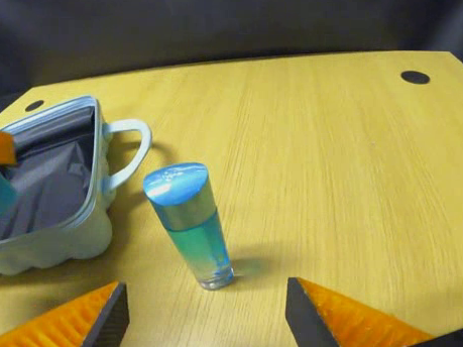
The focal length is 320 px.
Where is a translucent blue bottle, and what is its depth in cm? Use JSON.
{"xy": [179, 191], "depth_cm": 17.9}
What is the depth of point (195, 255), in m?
0.219
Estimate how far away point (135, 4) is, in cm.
64.1
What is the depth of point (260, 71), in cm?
62.0
